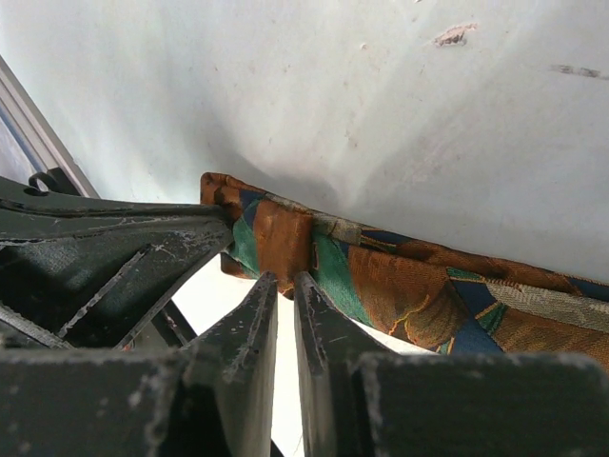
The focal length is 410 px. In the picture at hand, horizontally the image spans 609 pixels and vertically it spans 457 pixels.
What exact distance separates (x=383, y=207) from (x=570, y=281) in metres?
0.057

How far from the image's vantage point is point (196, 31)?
0.556 feet

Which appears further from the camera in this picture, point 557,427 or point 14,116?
point 14,116

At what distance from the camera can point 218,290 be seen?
24.3cm

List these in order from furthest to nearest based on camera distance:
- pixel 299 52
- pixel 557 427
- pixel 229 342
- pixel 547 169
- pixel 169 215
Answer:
pixel 169 215 > pixel 299 52 > pixel 547 169 > pixel 229 342 > pixel 557 427

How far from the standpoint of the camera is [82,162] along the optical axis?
31.0cm

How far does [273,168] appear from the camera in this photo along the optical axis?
0.170 meters

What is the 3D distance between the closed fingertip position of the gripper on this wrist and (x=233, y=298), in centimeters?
4.0

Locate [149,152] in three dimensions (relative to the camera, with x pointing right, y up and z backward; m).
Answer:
(-0.090, 0.044, -0.234)

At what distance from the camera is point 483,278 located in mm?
117

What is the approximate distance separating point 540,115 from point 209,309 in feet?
0.703

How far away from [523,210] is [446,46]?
0.048 metres

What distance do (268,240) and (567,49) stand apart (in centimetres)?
10.9

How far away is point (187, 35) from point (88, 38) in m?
0.098

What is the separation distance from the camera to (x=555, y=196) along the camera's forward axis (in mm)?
106

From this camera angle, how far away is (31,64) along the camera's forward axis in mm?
305

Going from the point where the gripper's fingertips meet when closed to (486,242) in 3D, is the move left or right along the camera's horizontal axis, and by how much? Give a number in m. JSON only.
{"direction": "right", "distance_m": 0.061}

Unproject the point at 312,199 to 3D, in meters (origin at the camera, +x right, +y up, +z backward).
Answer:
(0.003, 0.011, -0.162)

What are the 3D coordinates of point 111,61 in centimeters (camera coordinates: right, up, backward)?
(-10.8, 9.4, -22.4)

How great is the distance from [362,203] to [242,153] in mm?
63

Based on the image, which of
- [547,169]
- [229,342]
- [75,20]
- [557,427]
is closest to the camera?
[557,427]

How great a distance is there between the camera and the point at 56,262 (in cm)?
15.2

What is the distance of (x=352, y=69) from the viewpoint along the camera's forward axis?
0.424ft

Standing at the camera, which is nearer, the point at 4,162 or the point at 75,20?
the point at 75,20

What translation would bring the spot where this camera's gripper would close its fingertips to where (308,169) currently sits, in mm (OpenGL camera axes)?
(9, 40, -8)

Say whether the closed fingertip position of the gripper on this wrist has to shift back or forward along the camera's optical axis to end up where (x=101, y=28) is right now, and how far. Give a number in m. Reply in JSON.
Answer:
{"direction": "forward", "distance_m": 0.069}

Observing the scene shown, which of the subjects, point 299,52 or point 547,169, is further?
point 299,52
